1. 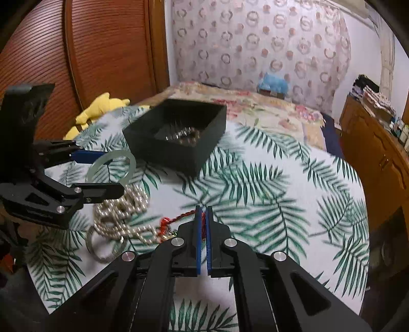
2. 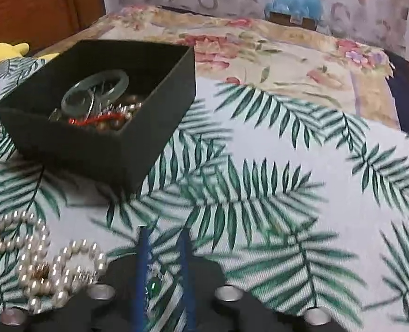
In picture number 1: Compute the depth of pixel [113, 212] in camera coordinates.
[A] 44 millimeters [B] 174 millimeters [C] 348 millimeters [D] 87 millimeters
[B] 174 millimeters

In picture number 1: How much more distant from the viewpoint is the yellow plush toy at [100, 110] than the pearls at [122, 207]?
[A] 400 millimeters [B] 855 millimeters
[A] 400 millimeters

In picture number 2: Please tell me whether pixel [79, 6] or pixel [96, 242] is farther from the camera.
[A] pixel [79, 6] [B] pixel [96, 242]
[A] pixel [79, 6]

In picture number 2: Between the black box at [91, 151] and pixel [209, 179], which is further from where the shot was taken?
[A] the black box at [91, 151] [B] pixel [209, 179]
[B] pixel [209, 179]

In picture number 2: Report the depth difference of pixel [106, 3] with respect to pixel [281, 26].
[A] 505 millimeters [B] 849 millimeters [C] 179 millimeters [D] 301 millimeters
[B] 849 millimeters

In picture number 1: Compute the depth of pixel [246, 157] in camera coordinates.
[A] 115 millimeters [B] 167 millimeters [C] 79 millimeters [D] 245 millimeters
[D] 245 millimeters

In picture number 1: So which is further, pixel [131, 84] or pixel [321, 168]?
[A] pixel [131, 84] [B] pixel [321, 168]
[A] pixel [131, 84]

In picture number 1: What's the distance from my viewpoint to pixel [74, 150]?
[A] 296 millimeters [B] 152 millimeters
[B] 152 millimeters

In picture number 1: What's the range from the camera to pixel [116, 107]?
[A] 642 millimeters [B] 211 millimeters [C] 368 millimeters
[A] 642 millimeters

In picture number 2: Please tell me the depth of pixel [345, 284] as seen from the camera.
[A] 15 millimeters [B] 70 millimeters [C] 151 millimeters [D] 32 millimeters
[C] 151 millimeters

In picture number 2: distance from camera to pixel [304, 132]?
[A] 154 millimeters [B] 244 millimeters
[B] 244 millimeters

